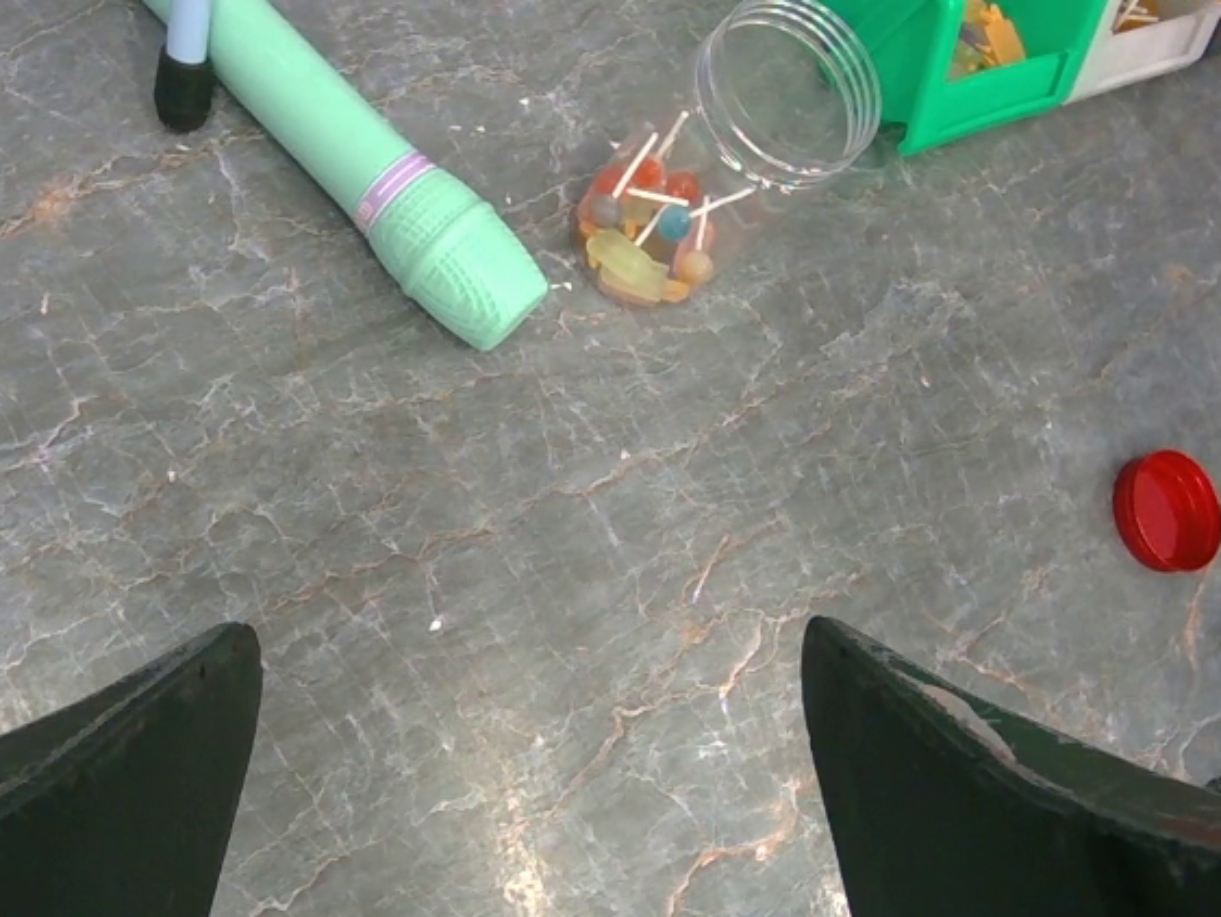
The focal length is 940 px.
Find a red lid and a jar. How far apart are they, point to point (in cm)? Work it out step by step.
Red lid: at (1165, 505), depth ≈ 48.4 cm
Jar: at (763, 120), depth ≈ 30.4 cm
Offset across the image ≈ 28.0 cm
Depth offset = 48.4 - 30.4 = 18.0 cm
Straight-line distance = √(offset across the image² + depth offset²) = √(28.0² + 18.0²) = 33.3 cm
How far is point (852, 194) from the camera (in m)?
0.457
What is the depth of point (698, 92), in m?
0.299
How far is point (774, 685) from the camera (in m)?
0.393
